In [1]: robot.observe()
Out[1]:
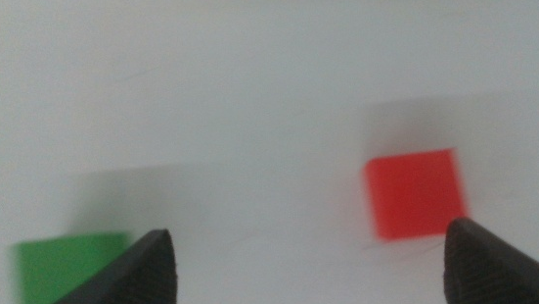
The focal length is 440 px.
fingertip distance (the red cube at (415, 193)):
0.142 metres
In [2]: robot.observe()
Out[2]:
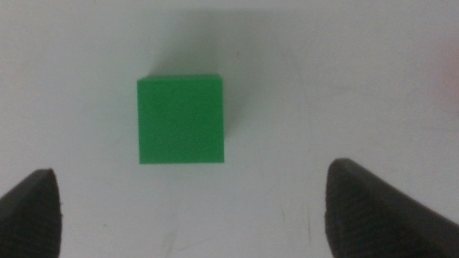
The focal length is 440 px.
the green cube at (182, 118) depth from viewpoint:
0.246 metres
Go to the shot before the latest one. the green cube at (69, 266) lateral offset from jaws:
0.137 metres to the left
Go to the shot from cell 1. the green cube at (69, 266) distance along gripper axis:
0.110 metres
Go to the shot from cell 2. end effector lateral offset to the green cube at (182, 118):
0.005 metres to the left
